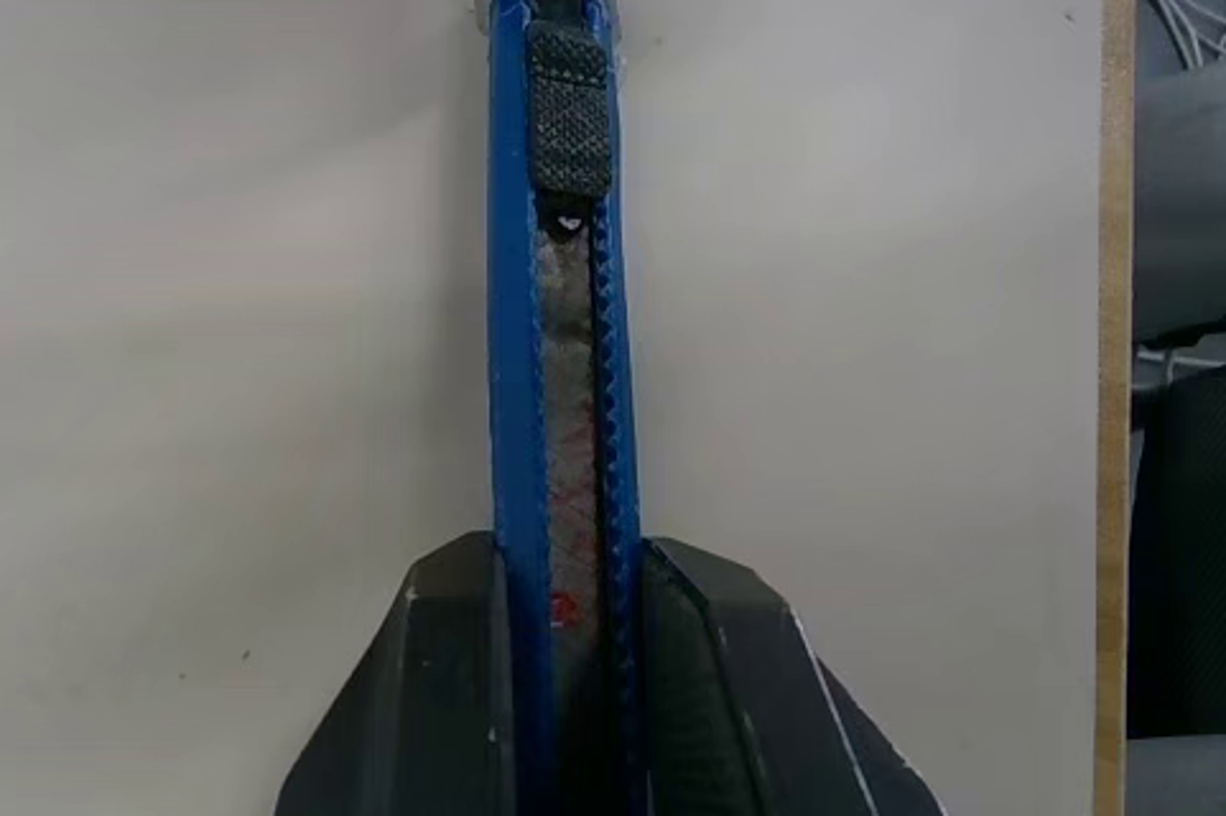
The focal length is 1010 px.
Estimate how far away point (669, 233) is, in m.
0.12
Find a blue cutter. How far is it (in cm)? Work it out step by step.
Position in the image: (564, 404)
Edges: (494, 480), (636, 472)
Size in the image = √((636 - 494)² + (480 - 472)²) = 142 px
Actual size ≈ 1.4 cm
Distance from the camera = focal length · actual size / size in the image = 1010 · 1.4 / 142 = 10.0 cm
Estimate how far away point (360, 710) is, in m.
0.07
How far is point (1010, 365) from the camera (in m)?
0.12
